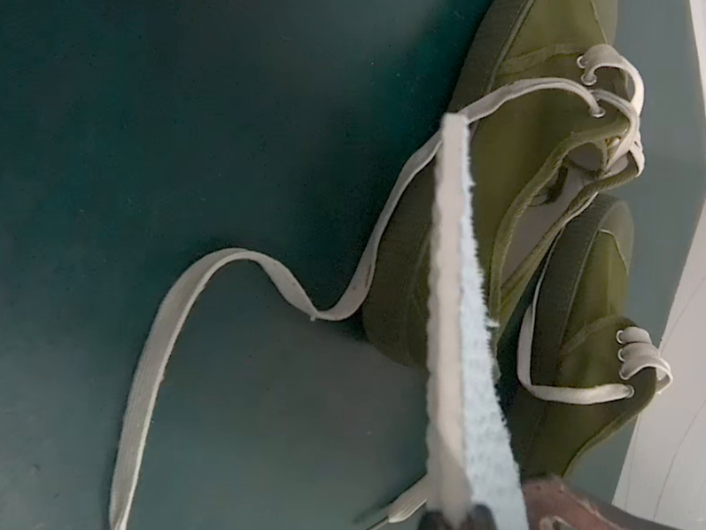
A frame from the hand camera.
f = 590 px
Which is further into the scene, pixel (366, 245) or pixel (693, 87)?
Pixel (693, 87) is deeper.
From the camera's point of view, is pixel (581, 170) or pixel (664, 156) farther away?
Pixel (664, 156) lies farther out.
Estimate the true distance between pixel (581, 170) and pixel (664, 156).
It comes to 40.9 centimeters.
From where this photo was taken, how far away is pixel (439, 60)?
Somewhere near 28.7 centimeters.
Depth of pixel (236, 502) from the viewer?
That's 26.2 centimeters.
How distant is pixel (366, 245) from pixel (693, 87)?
Just about 53.7 centimeters.
